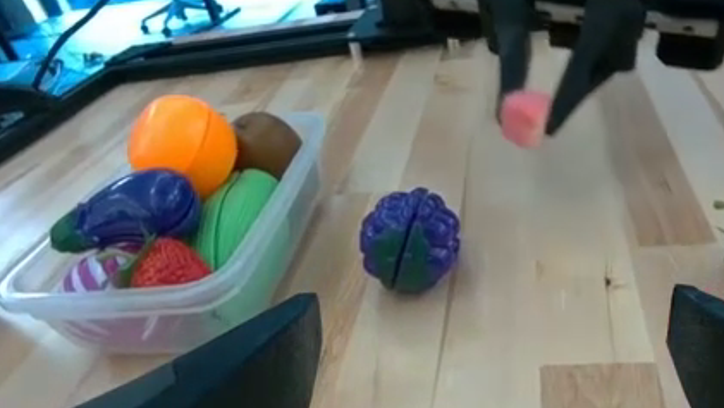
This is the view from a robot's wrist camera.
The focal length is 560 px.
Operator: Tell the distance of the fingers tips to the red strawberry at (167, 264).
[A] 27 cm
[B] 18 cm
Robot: B
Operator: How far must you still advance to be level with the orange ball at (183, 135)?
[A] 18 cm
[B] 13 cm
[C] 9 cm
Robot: A
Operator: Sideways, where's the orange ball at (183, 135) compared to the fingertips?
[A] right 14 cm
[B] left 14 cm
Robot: B
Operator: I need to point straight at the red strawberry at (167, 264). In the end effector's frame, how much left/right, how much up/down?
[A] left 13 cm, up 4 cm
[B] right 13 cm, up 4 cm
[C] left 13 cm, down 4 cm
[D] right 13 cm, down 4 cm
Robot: C
